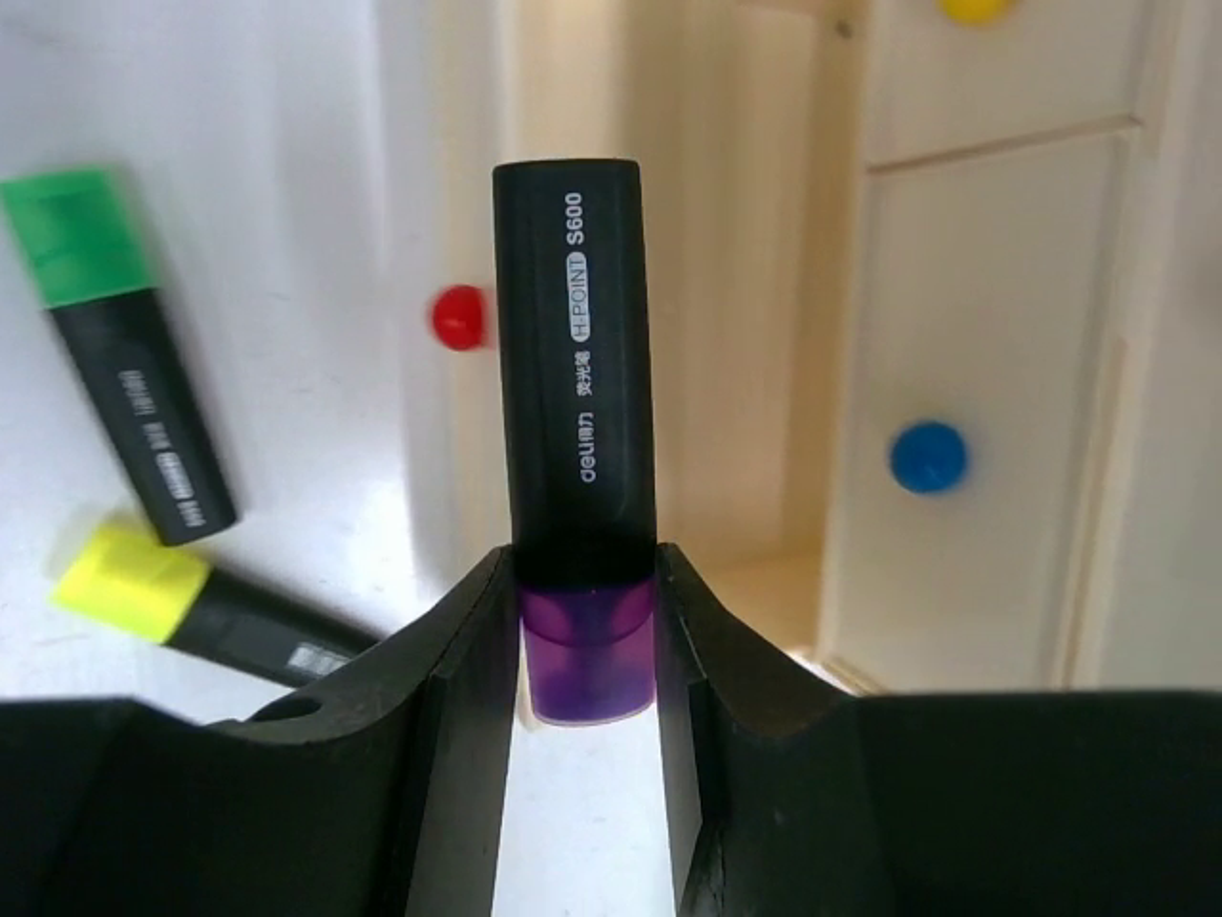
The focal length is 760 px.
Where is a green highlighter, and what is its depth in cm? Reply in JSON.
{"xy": [73, 230], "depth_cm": 19.3}
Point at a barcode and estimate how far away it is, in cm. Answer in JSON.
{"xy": [316, 660], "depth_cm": 24.3}
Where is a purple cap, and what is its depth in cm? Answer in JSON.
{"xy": [592, 635], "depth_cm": 13.6}
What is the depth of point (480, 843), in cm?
9.2
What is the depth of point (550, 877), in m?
0.32
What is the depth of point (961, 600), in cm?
19.0
